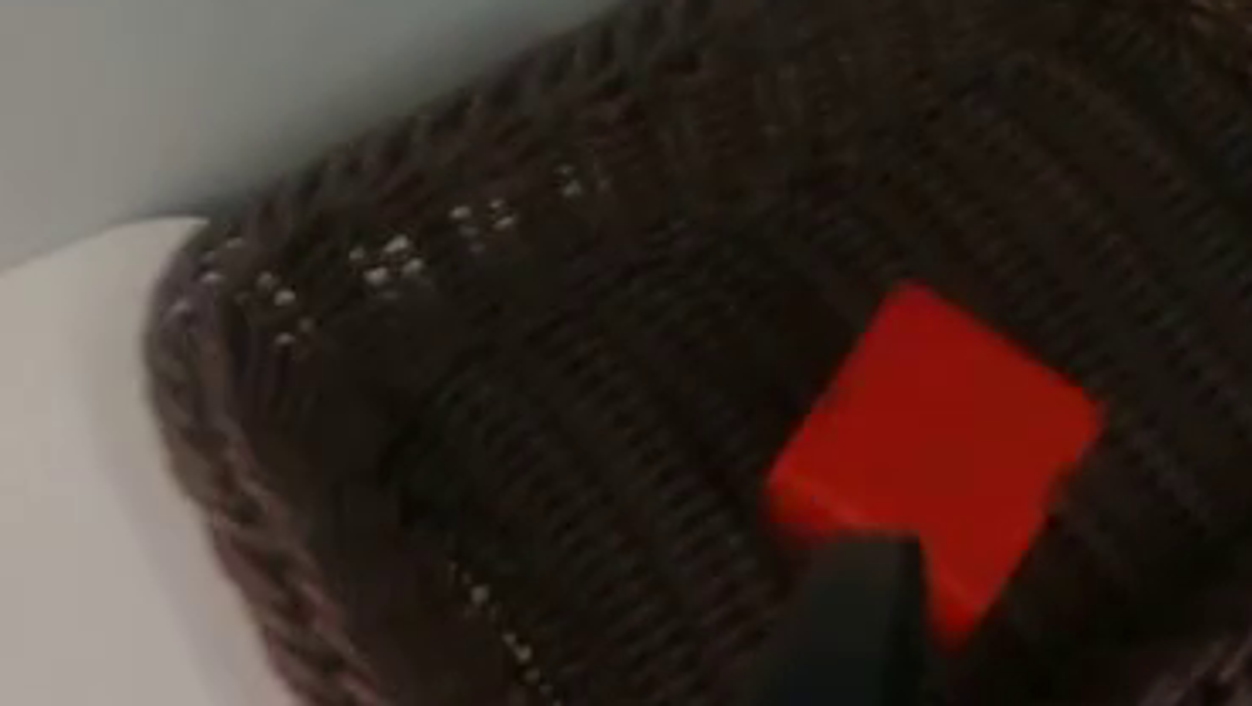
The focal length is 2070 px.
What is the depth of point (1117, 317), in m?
0.475
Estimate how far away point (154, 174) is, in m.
0.470
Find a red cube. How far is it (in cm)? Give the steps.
Location: (934, 456)
Opposite edges: (828, 386), (1041, 531)
Size in the image = √((1041 − 828)² + (531 − 386)²) = 258 px
Real size ≈ 5.0 cm
Distance = focal length × real size ÷ size in the image = 2070 × 5.0 ÷ 258 = 40.1 cm
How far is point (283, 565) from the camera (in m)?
0.380
